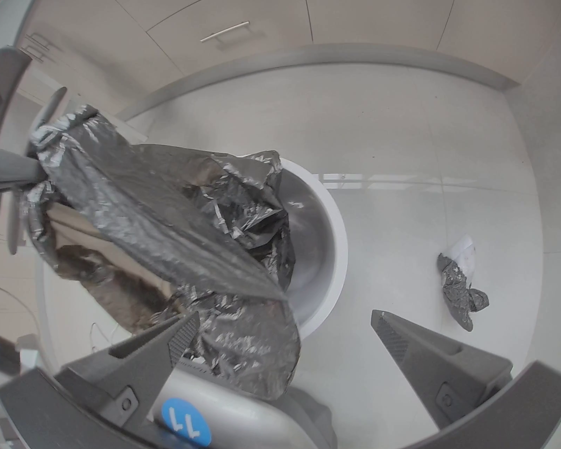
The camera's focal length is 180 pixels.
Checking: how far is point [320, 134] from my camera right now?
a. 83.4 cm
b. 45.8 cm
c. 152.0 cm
b. 45.8 cm
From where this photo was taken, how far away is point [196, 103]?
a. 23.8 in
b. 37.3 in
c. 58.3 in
a. 23.8 in
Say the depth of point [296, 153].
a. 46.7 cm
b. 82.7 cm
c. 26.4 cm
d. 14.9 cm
a. 46.7 cm
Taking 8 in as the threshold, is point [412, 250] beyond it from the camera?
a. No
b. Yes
b. Yes
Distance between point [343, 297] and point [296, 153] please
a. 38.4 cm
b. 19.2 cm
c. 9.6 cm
a. 38.4 cm
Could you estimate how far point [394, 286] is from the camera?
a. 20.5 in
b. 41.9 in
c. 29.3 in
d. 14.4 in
d. 14.4 in
